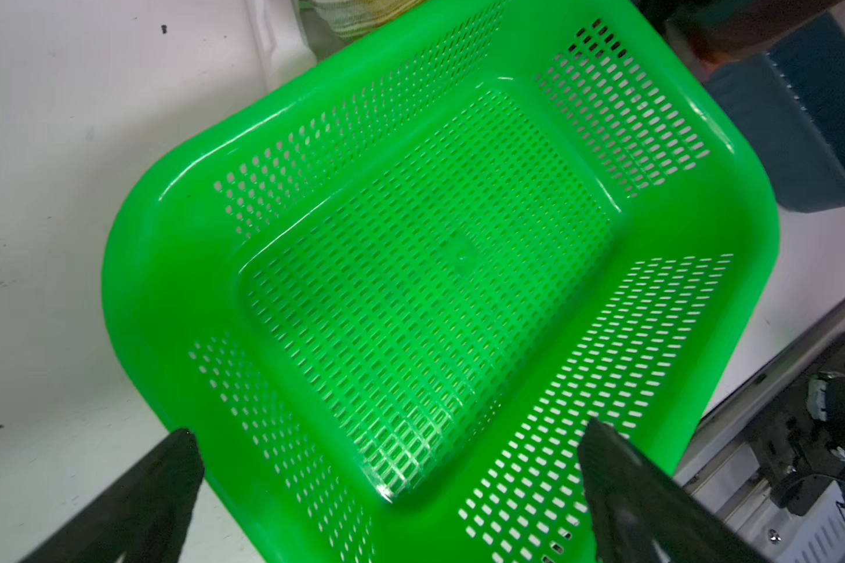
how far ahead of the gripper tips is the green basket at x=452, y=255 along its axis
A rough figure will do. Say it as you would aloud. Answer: One hundred ninety-six millimetres.
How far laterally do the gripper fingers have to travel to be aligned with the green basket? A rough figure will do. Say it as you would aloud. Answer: Right: forty-five millimetres.
